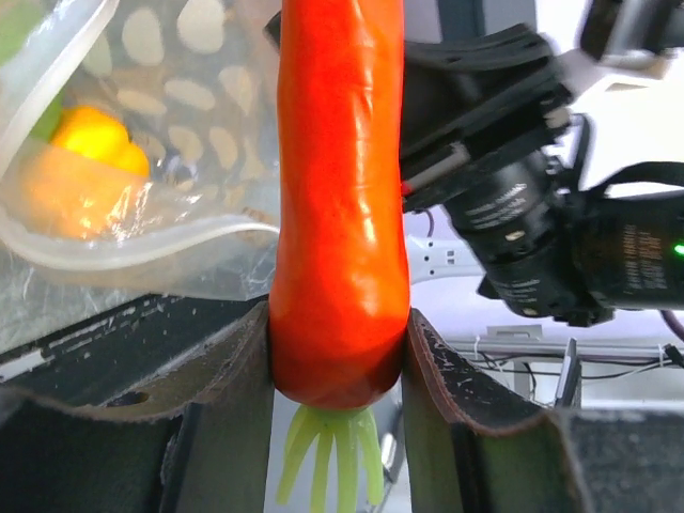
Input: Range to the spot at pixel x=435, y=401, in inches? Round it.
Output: 3
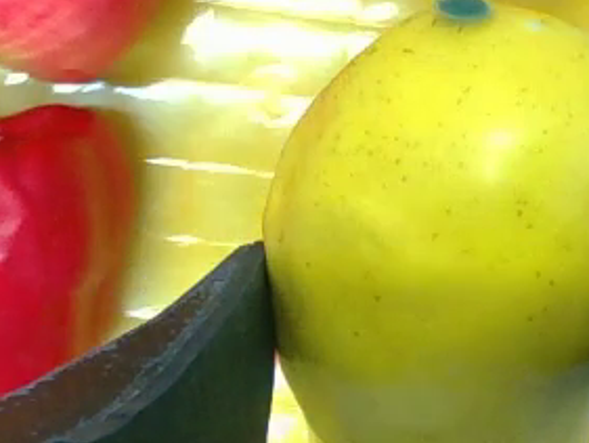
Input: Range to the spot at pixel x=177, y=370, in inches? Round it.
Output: 4
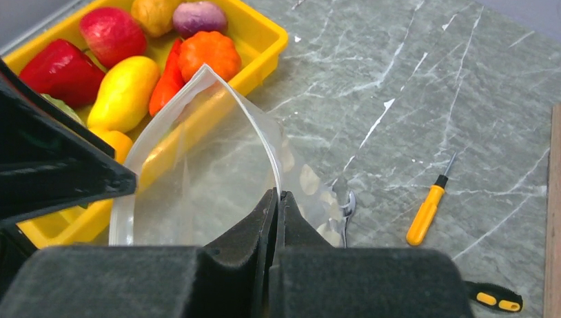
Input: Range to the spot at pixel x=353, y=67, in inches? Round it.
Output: 18
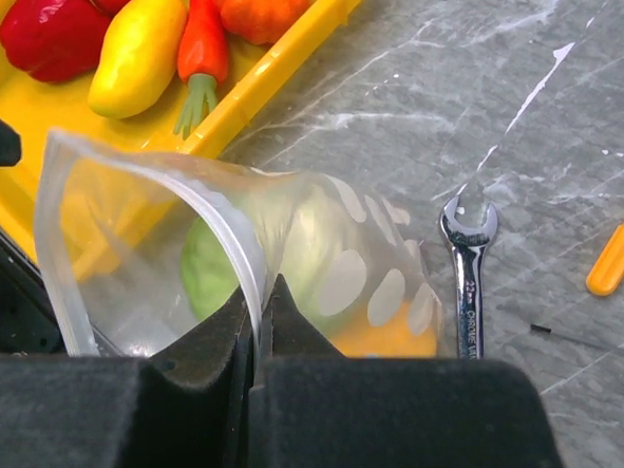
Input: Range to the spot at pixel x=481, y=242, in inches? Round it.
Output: 14
